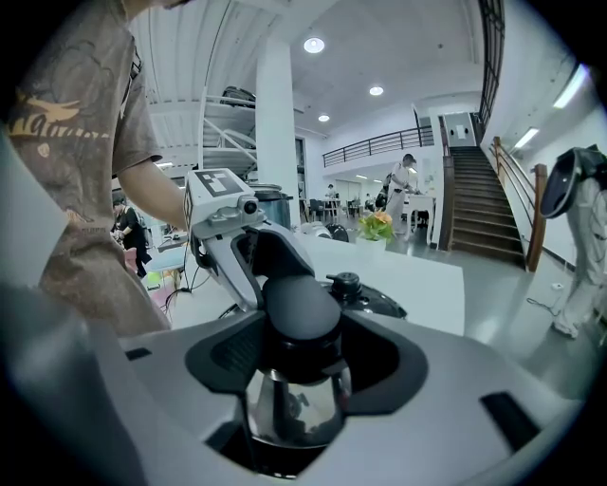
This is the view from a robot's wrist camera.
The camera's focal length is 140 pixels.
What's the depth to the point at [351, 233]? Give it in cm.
About 303 centimetres
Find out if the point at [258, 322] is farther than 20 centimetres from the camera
No
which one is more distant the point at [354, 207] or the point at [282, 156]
The point at [354, 207]
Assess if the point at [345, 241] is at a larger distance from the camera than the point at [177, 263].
Yes
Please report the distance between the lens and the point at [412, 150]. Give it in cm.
About 415 centimetres
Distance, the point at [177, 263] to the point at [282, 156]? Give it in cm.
About 103 centimetres
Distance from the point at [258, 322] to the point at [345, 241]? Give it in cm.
About 159 centimetres
